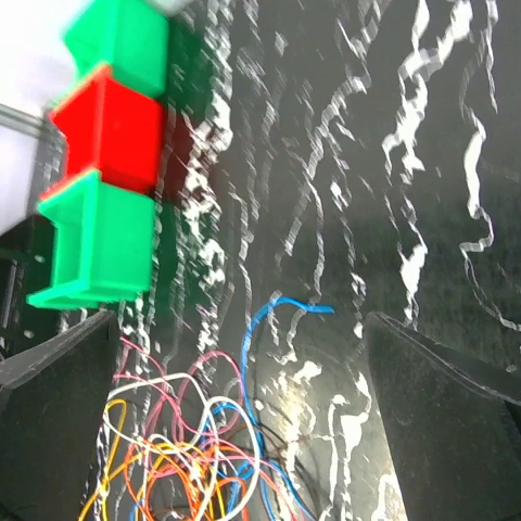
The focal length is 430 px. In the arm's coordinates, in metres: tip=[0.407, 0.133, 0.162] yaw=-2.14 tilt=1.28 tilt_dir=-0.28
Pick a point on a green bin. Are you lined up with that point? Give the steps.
Green bin: pixel (104, 221)
Going straight down, the gripper lands at: (416, 349)
Error right in the image ≈ -0.262 m
Error up in the image ≈ 0.139 m
Image right, in the arm's axes = (cos(yaw), sin(yaw)) = (cos(-2.14), sin(-2.14)) = (-0.539, -0.842)
Image up, in the arm's axes = (-sin(yaw), cos(yaw)) = (0.842, -0.539)
Move = error right * image right + error up * image up = -0.262 * (-0.539, -0.842) + 0.139 * (0.842, -0.539) = (0.258, 0.146) m
Goal = tip + move = (0.407, 0.133) + (0.258, 0.146) = (0.665, 0.279) m
Length of the move = sqrt(0.258^2 + 0.146^2) = 0.296 m
Lined up (within 0.02 m)? 0.296 >= 0.02, so no
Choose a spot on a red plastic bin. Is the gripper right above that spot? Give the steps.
Red plastic bin: pixel (109, 124)
Going straight down, the gripper lands at: (416, 349)
Error right in the image ≈ -0.255 m
Error up in the image ≈ 0.243 m
Image right, in the arm's axes = (cos(yaw), sin(yaw)) = (cos(-2.14), sin(-2.14)) = (-0.539, -0.842)
Image up, in the arm's axes = (-sin(yaw), cos(yaw)) = (0.842, -0.539)
Move = error right * image right + error up * image up = -0.255 * (-0.539, -0.842) + 0.243 * (0.842, -0.539) = (0.342, 0.084) m
Goal = tip + move = (0.407, 0.133) + (0.342, 0.084) = (0.749, 0.217) m
Length of the move = sqrt(0.342^2 + 0.084^2) = 0.352 m
Lined up (within 0.02 m)? 0.352 >= 0.02, so no
